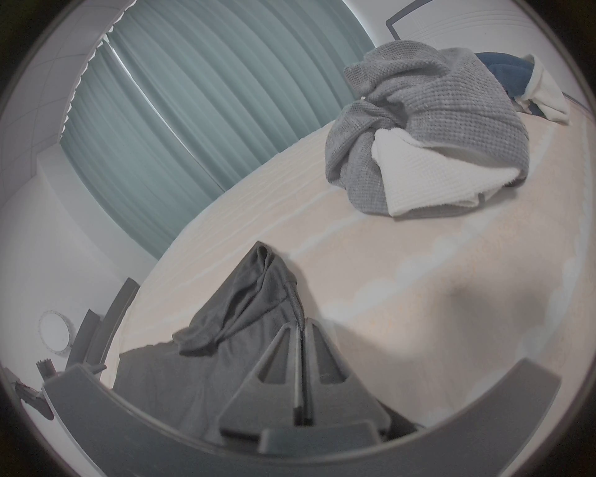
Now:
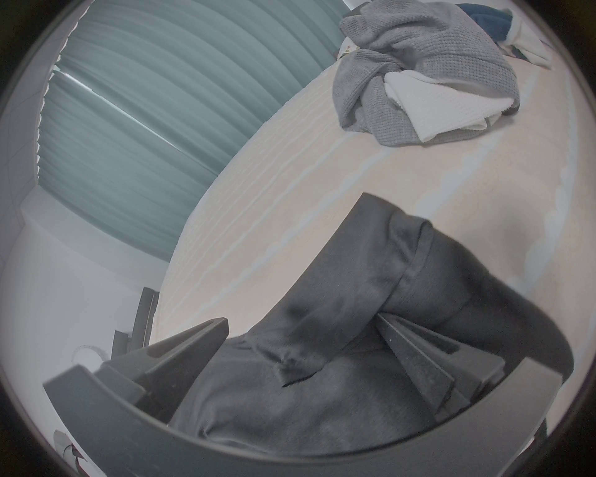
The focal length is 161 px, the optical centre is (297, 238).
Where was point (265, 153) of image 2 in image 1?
[263, 186]
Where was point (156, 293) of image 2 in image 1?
[138, 287]
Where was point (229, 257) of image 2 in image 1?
[197, 282]
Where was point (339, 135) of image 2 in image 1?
[323, 187]
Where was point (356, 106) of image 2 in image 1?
[344, 161]
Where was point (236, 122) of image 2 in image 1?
[253, 146]
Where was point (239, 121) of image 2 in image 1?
[256, 146]
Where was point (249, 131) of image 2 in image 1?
[263, 157]
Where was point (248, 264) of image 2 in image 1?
[206, 296]
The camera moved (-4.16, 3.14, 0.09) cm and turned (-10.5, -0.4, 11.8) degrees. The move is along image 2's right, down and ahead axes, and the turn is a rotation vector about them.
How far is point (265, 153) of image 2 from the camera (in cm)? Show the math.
In image 1: (263, 186)
Lens distortion: too large to triangulate
Depth ≈ 41.6 cm
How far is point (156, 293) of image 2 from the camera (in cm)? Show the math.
In image 1: (138, 287)
Lens distortion: too large to triangulate
Depth ≈ 162.5 cm
